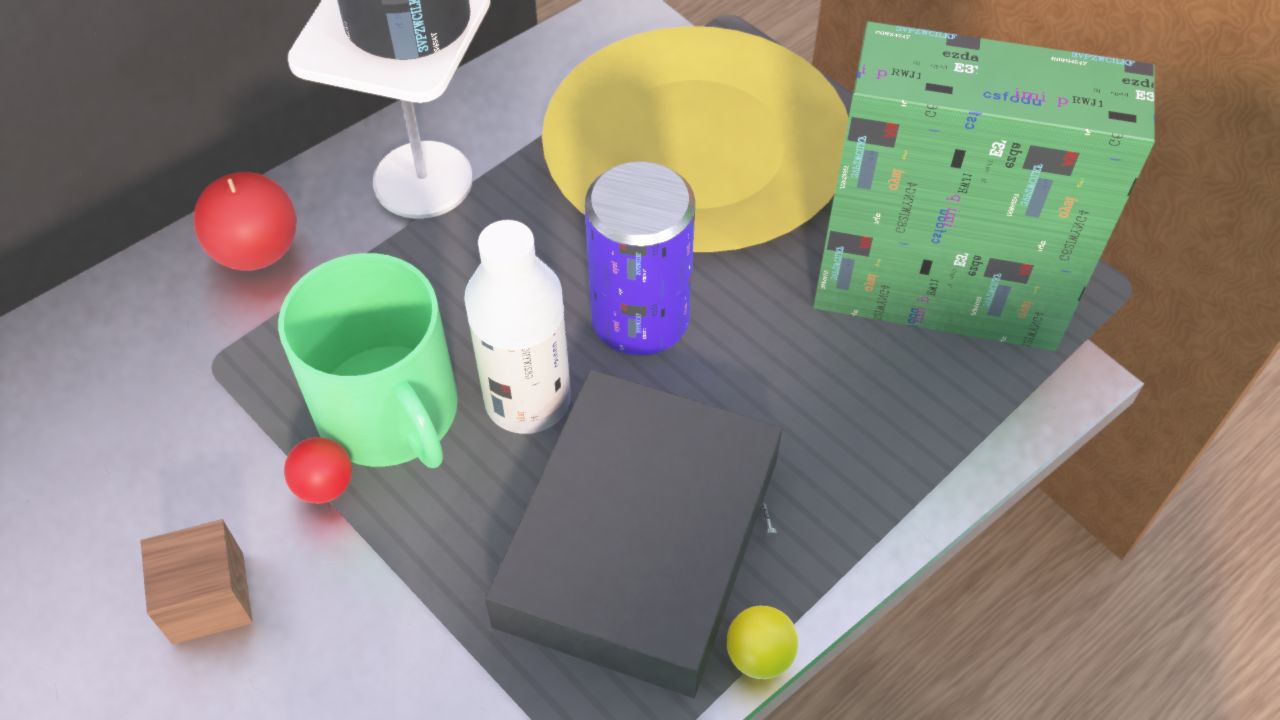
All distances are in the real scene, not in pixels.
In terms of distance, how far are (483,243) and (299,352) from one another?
0.156 metres

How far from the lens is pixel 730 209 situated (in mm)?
904

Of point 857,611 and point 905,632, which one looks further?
point 905,632

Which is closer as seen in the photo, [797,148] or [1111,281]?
[1111,281]

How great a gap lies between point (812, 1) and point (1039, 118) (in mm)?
1324

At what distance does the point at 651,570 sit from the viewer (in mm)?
708

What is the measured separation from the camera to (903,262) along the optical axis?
0.803 m

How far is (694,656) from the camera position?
0.680m

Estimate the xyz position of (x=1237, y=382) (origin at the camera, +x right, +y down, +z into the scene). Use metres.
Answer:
(0.530, 0.020, 1.132)

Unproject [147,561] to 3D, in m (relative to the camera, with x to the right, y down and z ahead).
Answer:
(-0.274, 0.112, 0.711)

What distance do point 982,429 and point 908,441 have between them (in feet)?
0.160

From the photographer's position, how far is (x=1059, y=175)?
713 mm

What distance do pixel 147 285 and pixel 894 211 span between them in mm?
506

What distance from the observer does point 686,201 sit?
75.5cm

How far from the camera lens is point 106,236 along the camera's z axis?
108.9 centimetres

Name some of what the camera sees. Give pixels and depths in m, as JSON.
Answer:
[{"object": "cube", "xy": [195, 582], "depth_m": 0.704}, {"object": "bottle", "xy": [518, 331], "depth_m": 0.717}]

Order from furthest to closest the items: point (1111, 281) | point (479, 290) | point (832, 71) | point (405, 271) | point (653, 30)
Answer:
point (832, 71)
point (653, 30)
point (1111, 281)
point (405, 271)
point (479, 290)

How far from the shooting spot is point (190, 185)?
1113 mm
